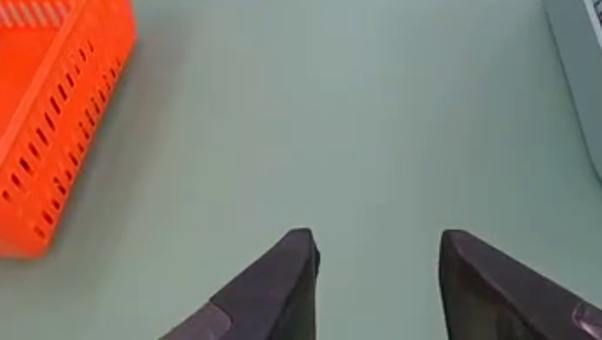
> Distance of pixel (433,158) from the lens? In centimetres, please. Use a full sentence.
The picture puts pixel (433,158) at a depth of 24.2cm.
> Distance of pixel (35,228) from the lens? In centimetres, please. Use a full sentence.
The picture puts pixel (35,228) at a depth of 22.6cm.
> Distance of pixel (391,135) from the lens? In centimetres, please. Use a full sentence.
The picture puts pixel (391,135) at a depth of 25.1cm.
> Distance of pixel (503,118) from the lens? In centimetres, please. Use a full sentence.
The picture puts pixel (503,118) at a depth of 24.9cm.
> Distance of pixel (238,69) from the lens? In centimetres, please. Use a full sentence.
The picture puts pixel (238,69) at a depth of 28.7cm.
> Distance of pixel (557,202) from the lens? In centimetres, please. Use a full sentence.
The picture puts pixel (557,202) at a depth of 22.1cm.
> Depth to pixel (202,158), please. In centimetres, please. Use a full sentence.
The distance from the camera to pixel (202,158) is 25.9cm.
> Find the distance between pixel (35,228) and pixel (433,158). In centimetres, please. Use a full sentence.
The direct distance between pixel (35,228) and pixel (433,158) works out to 16.4cm.
